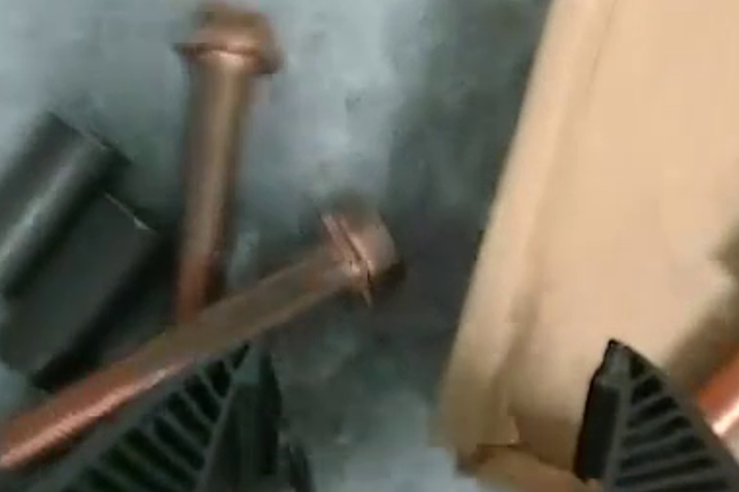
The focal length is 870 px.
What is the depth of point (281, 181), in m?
0.166
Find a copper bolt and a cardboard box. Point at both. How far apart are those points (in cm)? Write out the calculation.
Copper bolt: at (356, 251), depth ≈ 14.6 cm
Cardboard box: at (738, 70), depth ≈ 15.3 cm
Difference in the image plane ≈ 7.3 cm
Depth difference = 15.3 - 14.6 = 0.7 cm
Total distance = sqrt(difference in the image plane^2 + depth difference^2) = sqrt(7.3^2 + 0.7^2) = 7.3 cm
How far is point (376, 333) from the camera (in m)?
0.156
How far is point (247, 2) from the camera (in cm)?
17.6
